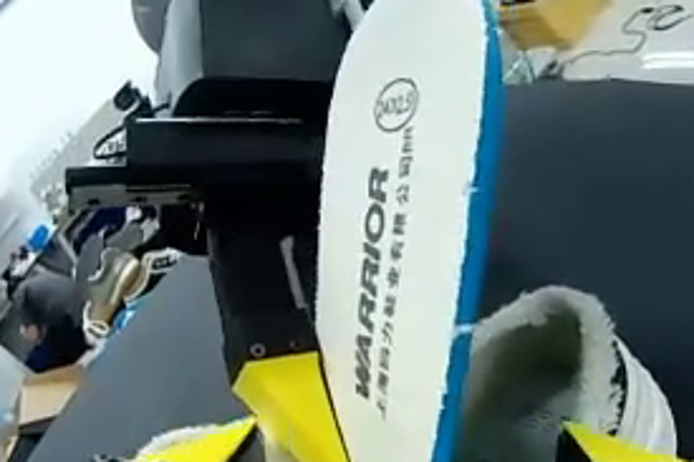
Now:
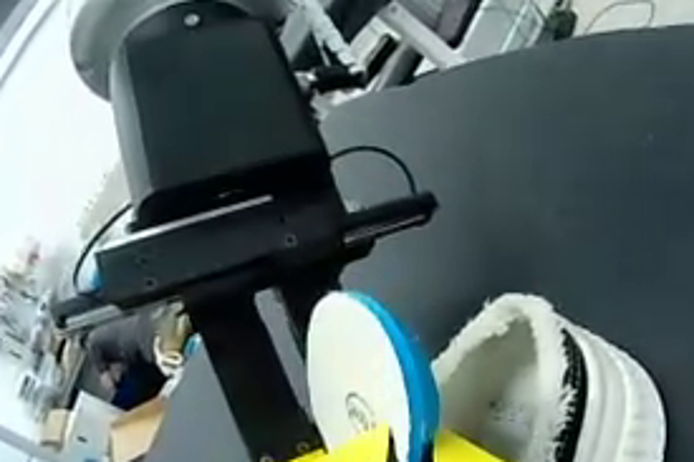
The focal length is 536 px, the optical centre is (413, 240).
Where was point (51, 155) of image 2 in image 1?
[22, 100]
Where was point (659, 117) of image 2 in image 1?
[667, 160]
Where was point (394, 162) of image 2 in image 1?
hidden
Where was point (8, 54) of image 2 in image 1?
out of view
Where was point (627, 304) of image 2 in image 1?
[617, 321]
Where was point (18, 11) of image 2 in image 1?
out of view
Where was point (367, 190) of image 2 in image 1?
hidden
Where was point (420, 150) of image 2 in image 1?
hidden
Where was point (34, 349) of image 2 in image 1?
out of view
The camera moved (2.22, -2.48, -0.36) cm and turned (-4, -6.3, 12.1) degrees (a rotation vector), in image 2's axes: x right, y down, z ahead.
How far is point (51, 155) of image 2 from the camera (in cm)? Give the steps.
Same point in image 1: (22, 100)
Lens distortion: too large to triangulate
Depth by eye ≈ 365.7 cm
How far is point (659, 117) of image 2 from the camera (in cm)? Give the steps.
Same point in image 1: (667, 160)
Lens distortion: too large to triangulate
Depth by eye ≈ 21.4 cm
